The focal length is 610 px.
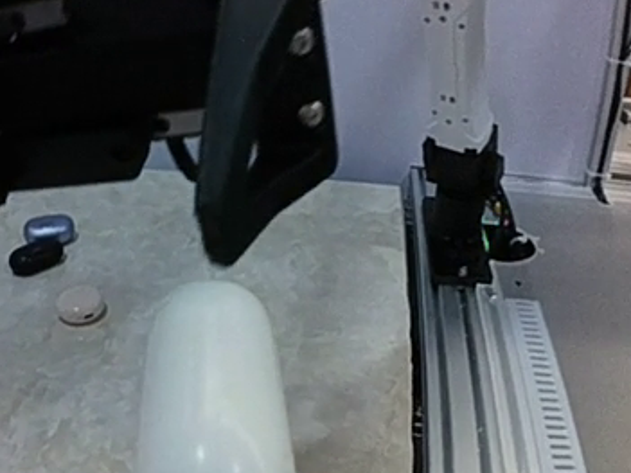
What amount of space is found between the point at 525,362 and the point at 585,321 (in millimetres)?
109

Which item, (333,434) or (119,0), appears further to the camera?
(333,434)

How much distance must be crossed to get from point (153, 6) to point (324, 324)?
46.3 centimetres

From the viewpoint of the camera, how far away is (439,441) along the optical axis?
18.26 inches

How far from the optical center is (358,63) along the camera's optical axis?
0.852 metres

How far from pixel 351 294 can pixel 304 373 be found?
13.3cm

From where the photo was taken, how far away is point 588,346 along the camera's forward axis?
569 millimetres

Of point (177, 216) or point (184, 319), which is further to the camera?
point (177, 216)

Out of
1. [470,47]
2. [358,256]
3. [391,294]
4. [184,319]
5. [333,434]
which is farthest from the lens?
[358,256]

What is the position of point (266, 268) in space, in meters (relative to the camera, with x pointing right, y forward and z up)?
(-0.053, 0.671, -0.035)

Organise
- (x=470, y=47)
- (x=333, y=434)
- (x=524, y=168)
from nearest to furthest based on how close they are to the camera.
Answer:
(x=333, y=434), (x=470, y=47), (x=524, y=168)

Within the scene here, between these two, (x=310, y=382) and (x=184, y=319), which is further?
(x=310, y=382)

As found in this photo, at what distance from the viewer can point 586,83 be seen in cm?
82.9

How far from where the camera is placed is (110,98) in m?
0.178

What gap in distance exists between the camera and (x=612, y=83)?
81.3 cm

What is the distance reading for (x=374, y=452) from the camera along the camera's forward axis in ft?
1.481

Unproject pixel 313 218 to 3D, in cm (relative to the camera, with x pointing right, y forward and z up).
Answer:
(-0.2, 77.5, 2.3)

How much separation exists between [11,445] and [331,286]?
1.171 feet

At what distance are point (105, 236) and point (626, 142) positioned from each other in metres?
0.948

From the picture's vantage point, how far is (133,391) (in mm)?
491

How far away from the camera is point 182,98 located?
17.9 centimetres

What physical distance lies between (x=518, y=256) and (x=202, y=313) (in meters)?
0.659

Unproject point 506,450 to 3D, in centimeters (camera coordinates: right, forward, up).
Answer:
(15.4, 45.3, -16.8)
